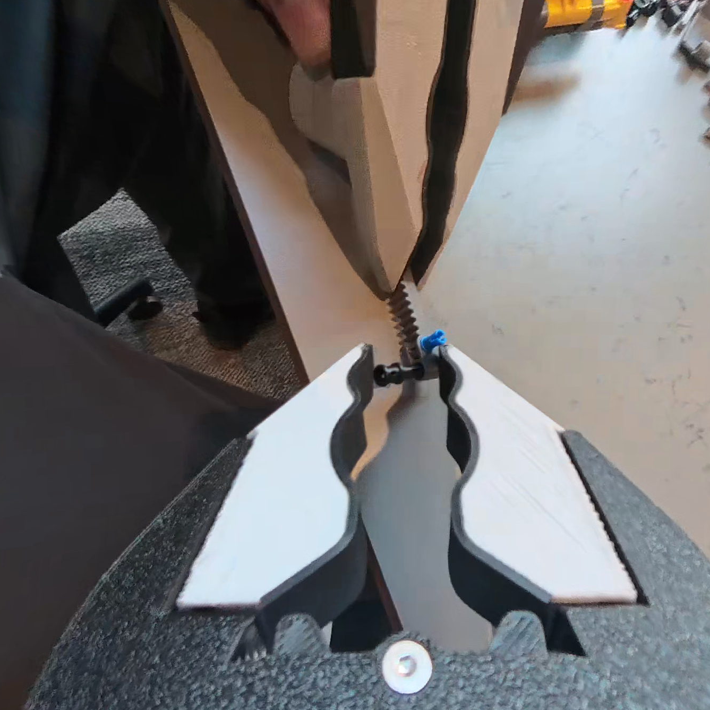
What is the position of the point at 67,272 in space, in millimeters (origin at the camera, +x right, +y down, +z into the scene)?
(-252, -69, 435)

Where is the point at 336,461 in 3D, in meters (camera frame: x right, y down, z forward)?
(-0.003, 0.023, 0.088)

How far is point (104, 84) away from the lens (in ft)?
1.224

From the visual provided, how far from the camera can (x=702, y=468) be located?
0.530 feet

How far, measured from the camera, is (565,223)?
0.188 m

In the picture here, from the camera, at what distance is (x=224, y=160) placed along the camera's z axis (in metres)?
0.179

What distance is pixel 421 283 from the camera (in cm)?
17.0

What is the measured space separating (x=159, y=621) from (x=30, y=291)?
258 millimetres

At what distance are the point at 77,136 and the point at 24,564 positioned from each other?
313 mm

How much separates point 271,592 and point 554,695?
0.040 meters

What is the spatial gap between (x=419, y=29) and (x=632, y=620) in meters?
0.140

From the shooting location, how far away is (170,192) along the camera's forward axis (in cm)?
50.2

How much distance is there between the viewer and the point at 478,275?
17.5cm

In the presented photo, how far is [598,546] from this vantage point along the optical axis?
63 mm

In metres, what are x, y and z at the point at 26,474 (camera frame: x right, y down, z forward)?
(-0.149, 0.058, 0.217)

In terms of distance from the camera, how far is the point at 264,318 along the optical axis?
33.86 inches
